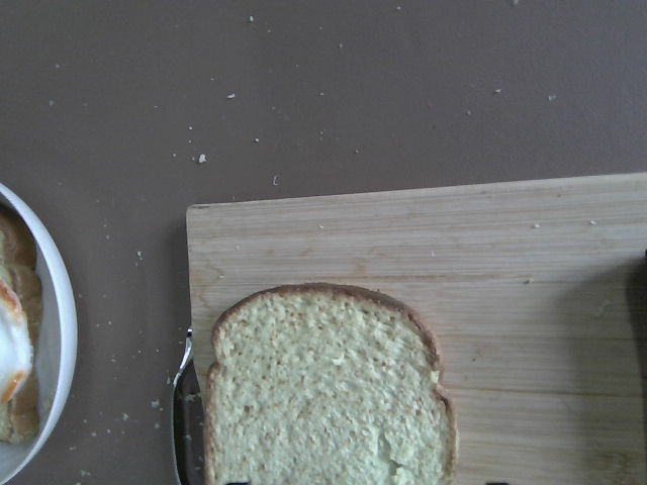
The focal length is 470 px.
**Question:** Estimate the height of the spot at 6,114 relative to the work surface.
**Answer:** 0.0 cm

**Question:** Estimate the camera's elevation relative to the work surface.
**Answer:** 22.6 cm

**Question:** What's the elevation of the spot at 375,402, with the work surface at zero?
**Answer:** 3.5 cm

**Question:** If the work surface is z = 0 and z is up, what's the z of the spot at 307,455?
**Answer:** 3.5 cm

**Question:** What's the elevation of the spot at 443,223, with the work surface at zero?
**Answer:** 1.7 cm

